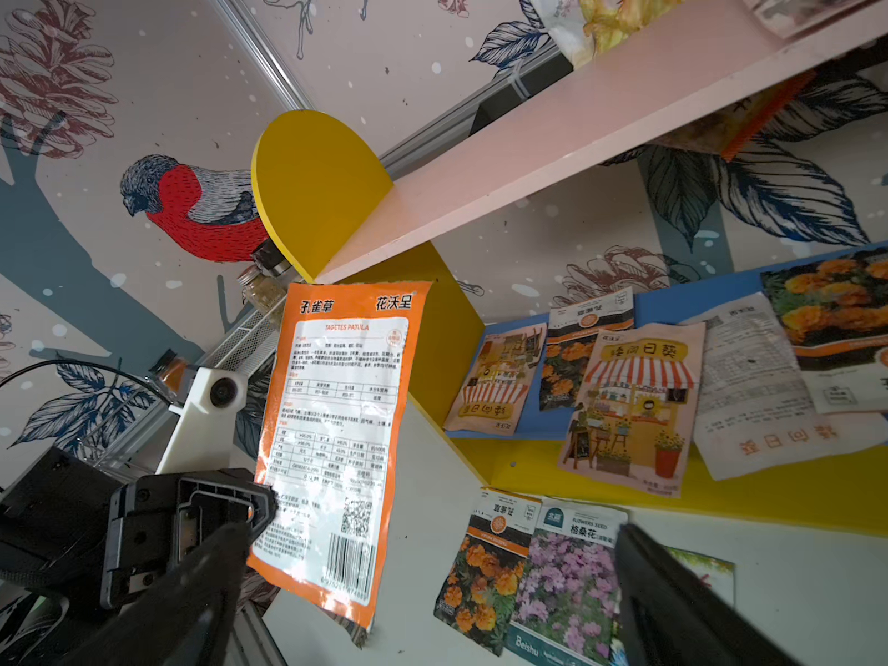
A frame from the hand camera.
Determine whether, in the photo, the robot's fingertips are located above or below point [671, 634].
Above
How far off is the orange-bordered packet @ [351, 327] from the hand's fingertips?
Roughly 157mm
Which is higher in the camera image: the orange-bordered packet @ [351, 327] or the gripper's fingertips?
The orange-bordered packet @ [351, 327]
